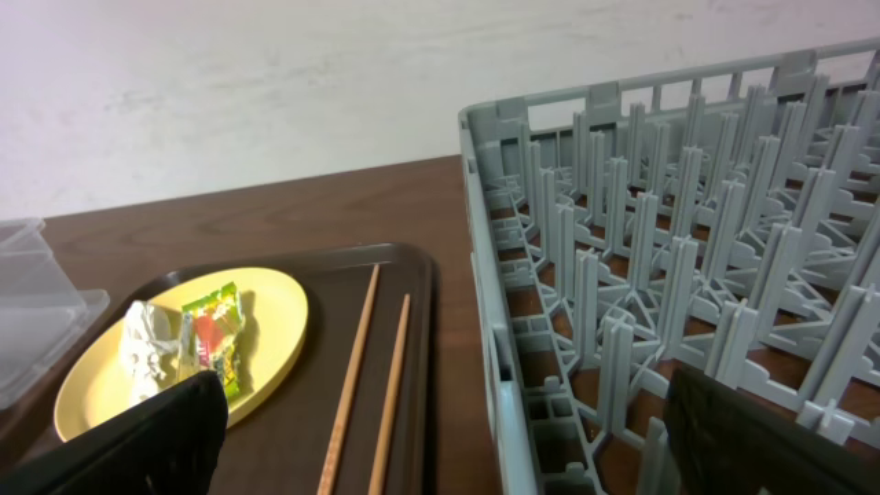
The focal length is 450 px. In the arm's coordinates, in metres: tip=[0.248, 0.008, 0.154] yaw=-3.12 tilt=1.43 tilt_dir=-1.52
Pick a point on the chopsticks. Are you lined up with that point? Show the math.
Chopsticks: at (354, 369)
Spot straight below the gripper: below the image
Error right in the image: about -0.089 m
Error up in the image: about 0.155 m
Image right, in the arm's axes = (cos(yaw), sin(yaw)) = (cos(-3.12), sin(-3.12)) = (-1.000, -0.022)
Image up, in the arm's axes = (-sin(yaw), cos(yaw)) = (0.022, -1.000)
Move = error right * image right + error up * image up = -0.089 * (-1.000, -0.022) + 0.155 * (0.022, -1.000) = (0.092, -0.153) m
Goal = tip + move = (0.248, 0.008) + (0.092, -0.153) = (0.340, -0.145) m
Distance to move = sqrt(0.092^2 + (-0.153)^2) = 0.179 m
Lined up (within 0.02 m)? 0.179 >= 0.02, so no
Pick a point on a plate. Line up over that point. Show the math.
Plate: at (281, 319)
Spot straight below the gripper: below the image
Error right in the image: about -0.158 m
Error up in the image: about 0.213 m
Image right, in the arm's axes = (cos(yaw), sin(yaw)) = (cos(-3.12), sin(-3.12)) = (-1.000, -0.022)
Image up, in the arm's axes = (-sin(yaw), cos(yaw)) = (0.022, -1.000)
Move = error right * image right + error up * image up = -0.158 * (-1.000, -0.022) + 0.213 * (0.022, -1.000) = (0.163, -0.210) m
Goal = tip + move = (0.248, 0.008) + (0.163, -0.210) = (0.411, -0.202) m
Distance to move = sqrt(0.163^2 + (-0.210)^2) = 0.266 m
Already lined up (within 0.02 m)? 0.266 >= 0.02, so no
